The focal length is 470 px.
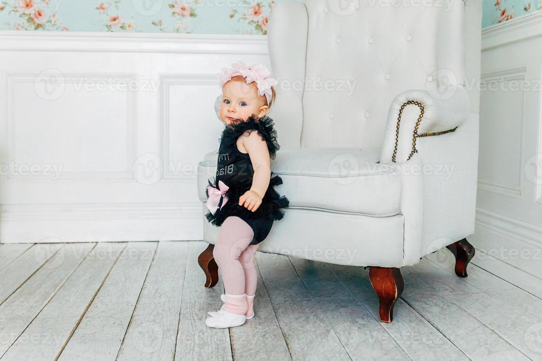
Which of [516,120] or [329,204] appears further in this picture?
[516,120]

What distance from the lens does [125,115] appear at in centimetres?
213

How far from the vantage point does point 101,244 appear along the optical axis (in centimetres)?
208

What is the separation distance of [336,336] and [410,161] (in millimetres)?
466

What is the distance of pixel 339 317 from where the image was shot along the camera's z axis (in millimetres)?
1224

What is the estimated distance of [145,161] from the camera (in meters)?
2.15

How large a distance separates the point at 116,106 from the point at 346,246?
139cm

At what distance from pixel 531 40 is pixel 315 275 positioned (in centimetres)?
113

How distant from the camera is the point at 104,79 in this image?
2107 millimetres

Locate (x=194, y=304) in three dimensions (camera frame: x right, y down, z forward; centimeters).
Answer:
(-22, 35, 132)

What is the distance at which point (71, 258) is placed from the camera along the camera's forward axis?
1825 millimetres

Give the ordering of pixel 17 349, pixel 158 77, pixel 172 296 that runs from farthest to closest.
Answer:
1. pixel 158 77
2. pixel 172 296
3. pixel 17 349

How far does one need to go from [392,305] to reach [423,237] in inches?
7.7

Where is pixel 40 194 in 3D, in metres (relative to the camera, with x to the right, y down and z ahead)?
(-1.04, 0.06, 2.11)

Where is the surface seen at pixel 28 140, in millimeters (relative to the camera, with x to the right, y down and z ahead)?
(-1085, -180, 2096)

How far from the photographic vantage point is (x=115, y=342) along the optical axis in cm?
105

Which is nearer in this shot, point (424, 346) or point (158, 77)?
point (424, 346)

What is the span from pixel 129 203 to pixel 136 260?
425 mm

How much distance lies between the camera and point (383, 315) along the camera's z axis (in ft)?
3.89

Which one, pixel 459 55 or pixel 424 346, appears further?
pixel 459 55

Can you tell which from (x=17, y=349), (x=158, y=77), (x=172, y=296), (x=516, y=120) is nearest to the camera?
(x=17, y=349)

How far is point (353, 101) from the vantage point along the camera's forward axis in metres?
1.76

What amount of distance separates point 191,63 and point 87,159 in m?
0.64
